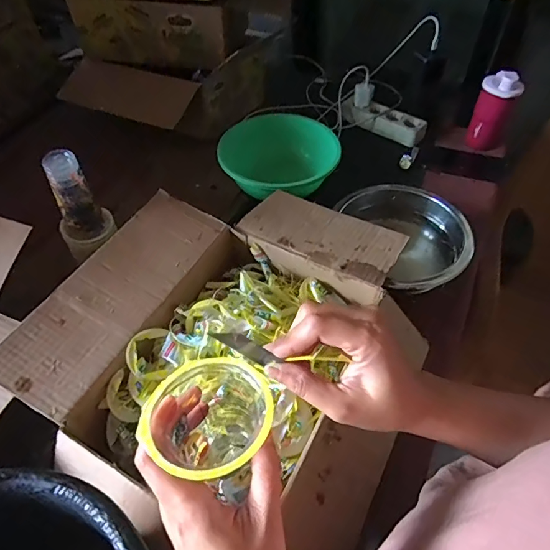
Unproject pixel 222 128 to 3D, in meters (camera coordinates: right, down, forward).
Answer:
(-0.113, -0.316, 0.931)

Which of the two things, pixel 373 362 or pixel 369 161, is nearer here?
pixel 373 362

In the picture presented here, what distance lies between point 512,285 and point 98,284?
3.917 ft

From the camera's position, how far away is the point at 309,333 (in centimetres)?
24.8

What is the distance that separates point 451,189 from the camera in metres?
0.894

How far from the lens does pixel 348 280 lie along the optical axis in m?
0.572

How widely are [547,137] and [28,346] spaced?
117.6cm

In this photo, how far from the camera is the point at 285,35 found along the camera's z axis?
109.5cm

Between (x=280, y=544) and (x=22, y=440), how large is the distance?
456 mm

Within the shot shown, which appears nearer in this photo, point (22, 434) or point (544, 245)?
point (22, 434)

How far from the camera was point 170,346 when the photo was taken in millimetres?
523

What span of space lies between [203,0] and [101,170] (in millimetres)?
366

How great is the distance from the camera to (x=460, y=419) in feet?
0.935

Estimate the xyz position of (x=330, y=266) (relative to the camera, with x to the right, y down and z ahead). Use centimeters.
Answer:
(7.3, -1.1, 57.5)

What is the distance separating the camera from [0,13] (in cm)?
92.7

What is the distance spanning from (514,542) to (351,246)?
42.8cm

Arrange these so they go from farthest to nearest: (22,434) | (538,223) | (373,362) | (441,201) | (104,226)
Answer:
(538,223), (441,201), (104,226), (22,434), (373,362)

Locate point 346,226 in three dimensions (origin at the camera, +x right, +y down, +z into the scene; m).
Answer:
(0.105, -0.070, 0.629)

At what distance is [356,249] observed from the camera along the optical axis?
59.6 centimetres

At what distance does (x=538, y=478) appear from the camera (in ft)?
0.718

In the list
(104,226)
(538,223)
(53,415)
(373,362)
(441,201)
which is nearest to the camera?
(373,362)

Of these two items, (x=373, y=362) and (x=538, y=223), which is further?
(x=538, y=223)

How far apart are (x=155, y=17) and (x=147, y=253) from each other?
565 millimetres
